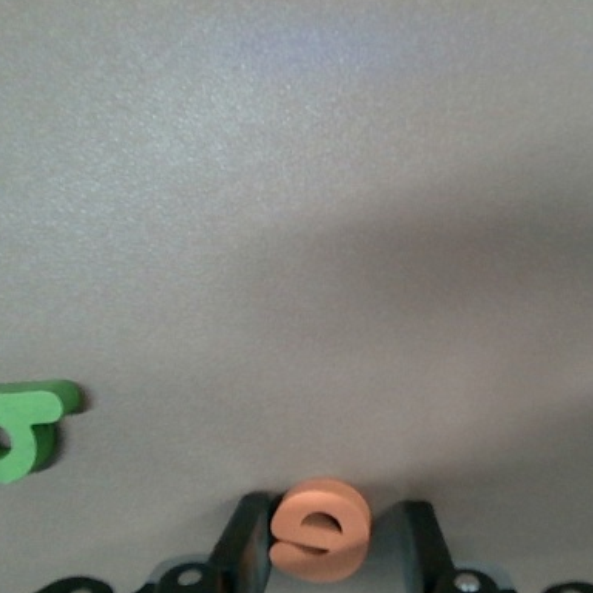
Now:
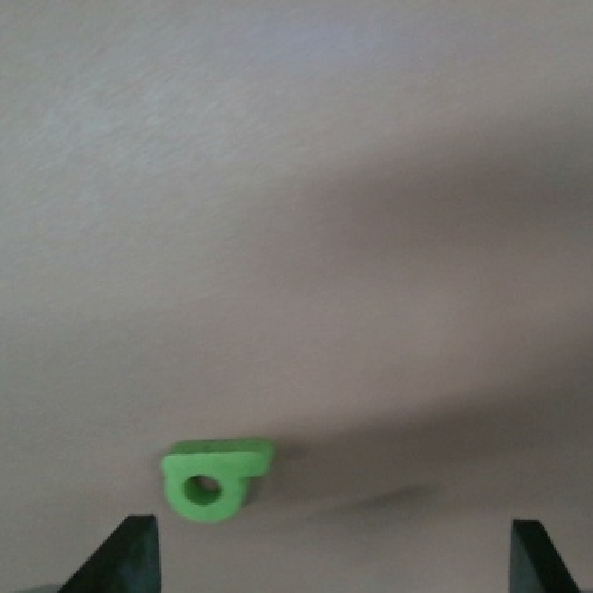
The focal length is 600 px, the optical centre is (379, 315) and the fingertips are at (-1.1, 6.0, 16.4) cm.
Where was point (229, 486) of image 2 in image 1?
[19, 437]
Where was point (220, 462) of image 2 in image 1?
[7, 405]
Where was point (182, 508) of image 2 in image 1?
out of view
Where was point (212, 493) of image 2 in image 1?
[3, 447]
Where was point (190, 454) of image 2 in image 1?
out of view
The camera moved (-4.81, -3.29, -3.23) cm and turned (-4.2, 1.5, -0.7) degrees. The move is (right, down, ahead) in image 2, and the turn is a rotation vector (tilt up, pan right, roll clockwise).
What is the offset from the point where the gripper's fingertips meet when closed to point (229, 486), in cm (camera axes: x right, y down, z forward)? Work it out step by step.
Match in image 1: (19, 437)
Lens distortion: small
With the camera's turn undone = (19, 437) rotated by (4.2, -1.5, 0.7) degrees = (1, 389)
Disparity in x = 1 − 229 = -228 px
Pixels from centre = 1 − 379 = -378 px
Depth = (focal length × move right − pixels from centre × move ahead) / disparity = (600 × (-4.81) − (-378) × (-3.23)) / (-228) = (-2886 − 1220.94) / (-228) = -4106.94 / (-228) = 18.0 cm
Right of the camera = (x − centre x) × depth / focal length = (229 − 379) × 18.0 / 600 = -4.5 cm
Down from the camera = (y − centre y) × depth / focal length = (486 − 315) × 18.0 / 600 = 5.1 cm
Offset = (right, down, depth) − fingertips = (-4.5, 5.1, 18.0) − (-1.1, 6.0, 16.4) = (-3.4, -0.9, 1.6) cm
Is that point where the fingertips would close? no
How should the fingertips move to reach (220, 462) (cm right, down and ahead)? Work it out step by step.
Match in image 1: (7, 405)
Lens distortion: small
With the camera's turn undone = (7, 405) rotated by (4.2, -1.5, 0.7) degrees = (-13, 357)
Disparity in x = -13 − 220 = -233 px
Pixels from centre = -13 − 379 = -392 px
Depth = (focal length × move right − pixels from centre × move ahead) / disparity = (600 × (-4.81) − (-392) × (-3.23)) / (-233) = (-2886 − 1266.16) / (-233) = -4152.16 / (-233) = 17.8 cm
Right of the camera = (x − centre x) × depth / focal length = (220 − 379) × 17.8 / 600 = -4.7 cm
Down from the camera = (y − centre y) × depth / focal length = (462 − 315) × 17.8 / 600 = 4.4 cm
Offset = (right, down, depth) − fingertips = (-4.7, 4.4, 17.8) − (-1.1, 6.0, 16.4) = (-3.6, -1.6, 1.4) cm
Is that point where the fingertips would close? no
